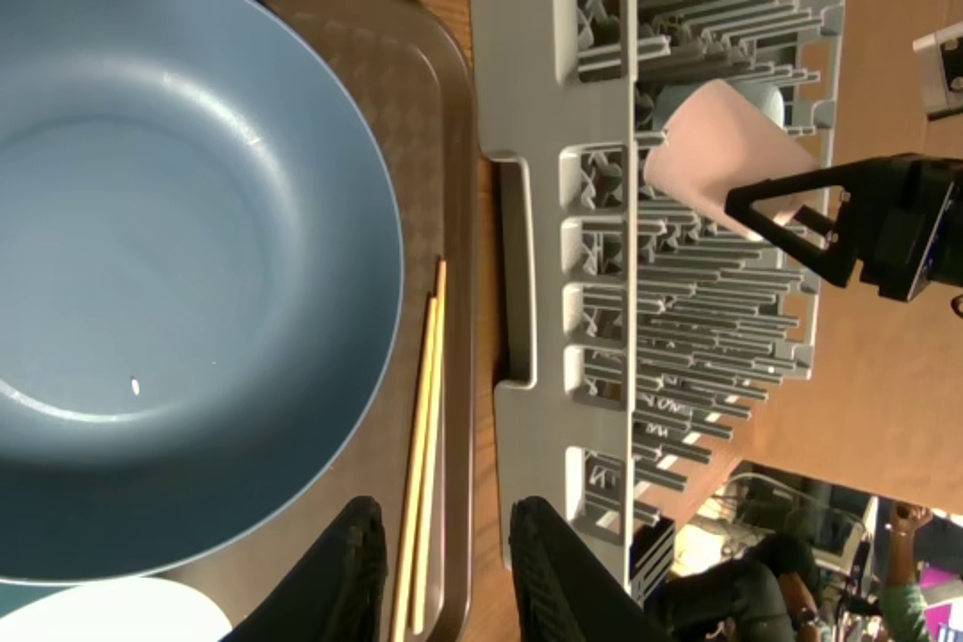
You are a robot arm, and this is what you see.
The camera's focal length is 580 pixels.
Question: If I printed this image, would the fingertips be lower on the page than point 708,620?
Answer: No.

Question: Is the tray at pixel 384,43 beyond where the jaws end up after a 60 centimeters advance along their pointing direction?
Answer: No.

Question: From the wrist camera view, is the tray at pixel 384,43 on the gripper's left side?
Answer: Yes.

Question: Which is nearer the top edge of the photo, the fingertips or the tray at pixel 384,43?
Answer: The tray at pixel 384,43.

